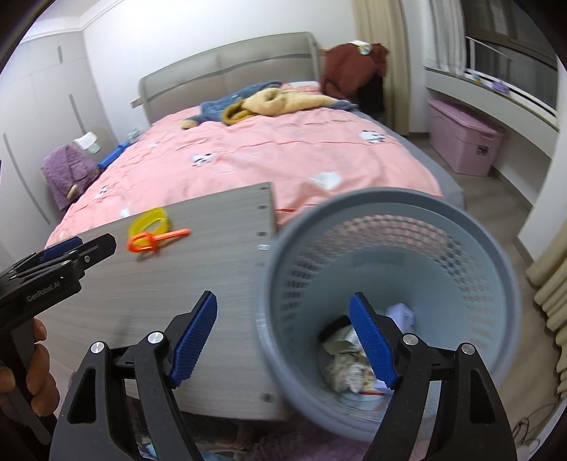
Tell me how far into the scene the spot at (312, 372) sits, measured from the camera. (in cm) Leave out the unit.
30.6
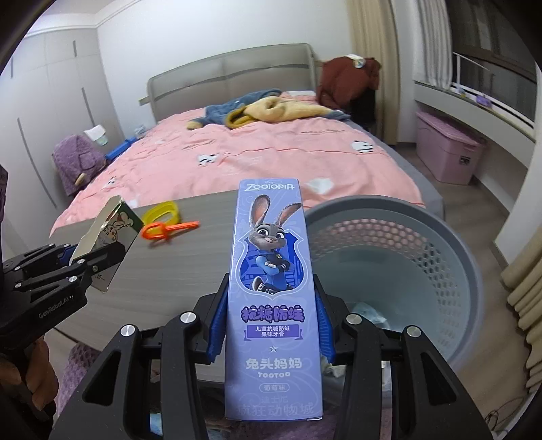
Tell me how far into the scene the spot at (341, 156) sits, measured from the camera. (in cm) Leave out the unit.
57.5
